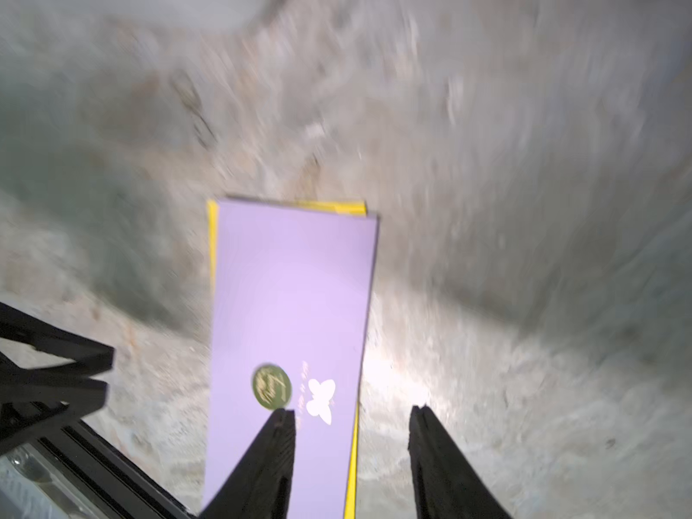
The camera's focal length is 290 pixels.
Straight-line range from the fingertips to the lilac envelope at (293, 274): 11 cm.
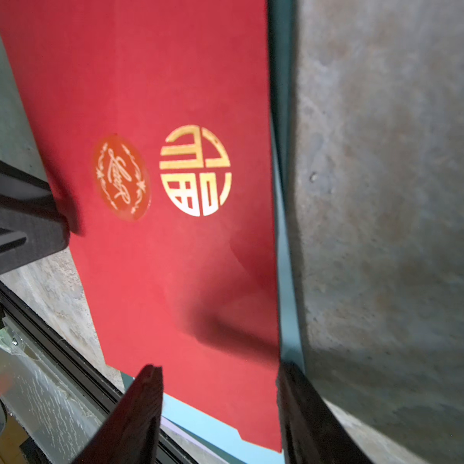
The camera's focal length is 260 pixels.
Straight-line range from the fingertips to the red envelope: 10 cm.
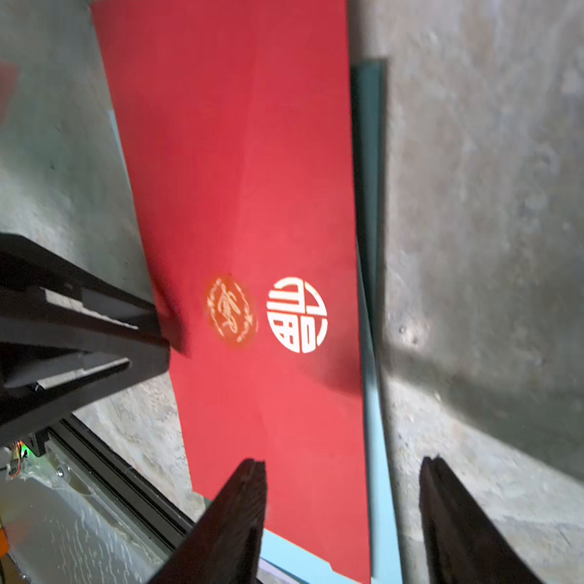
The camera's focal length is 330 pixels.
Straight-line range from the fingertips to the red envelope: 12 cm.
